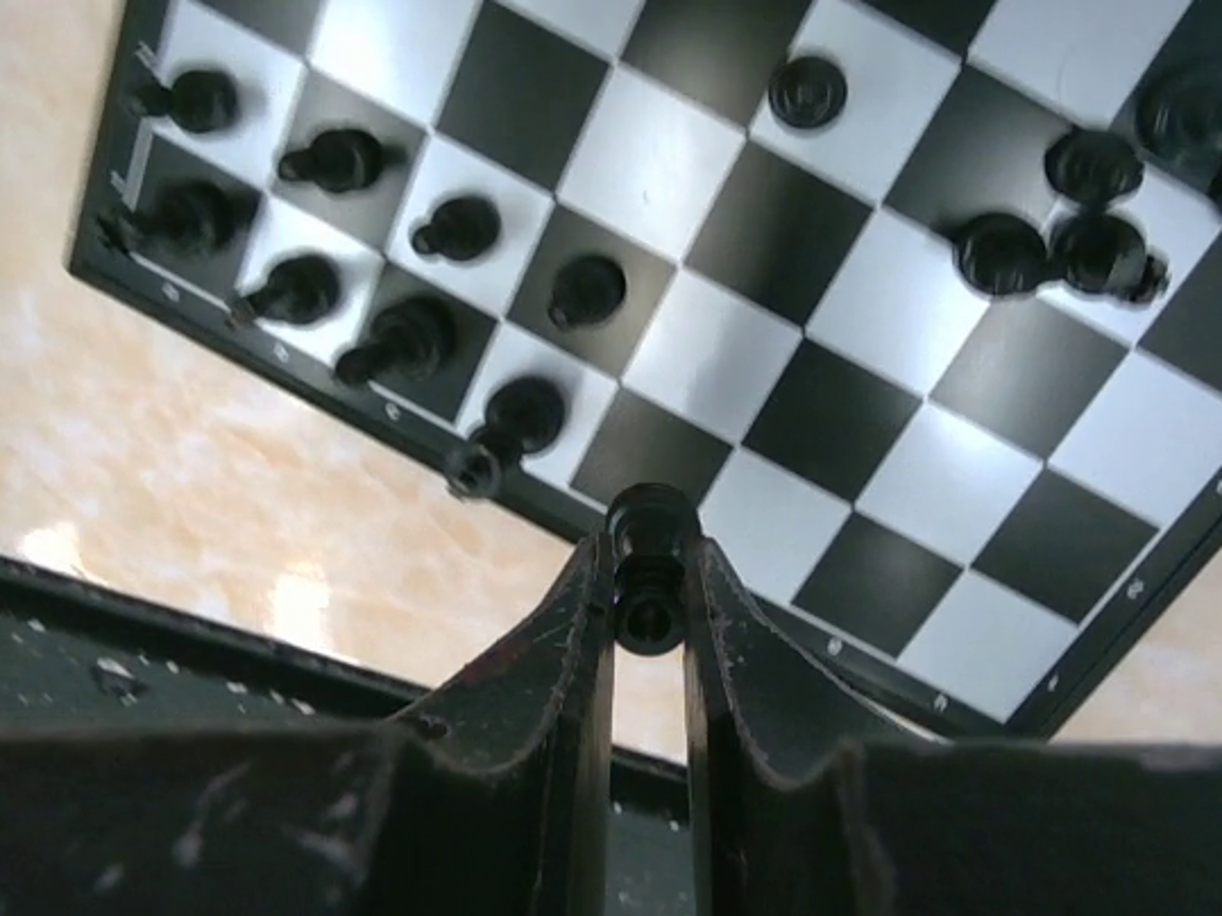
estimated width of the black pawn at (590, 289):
0.016 metres
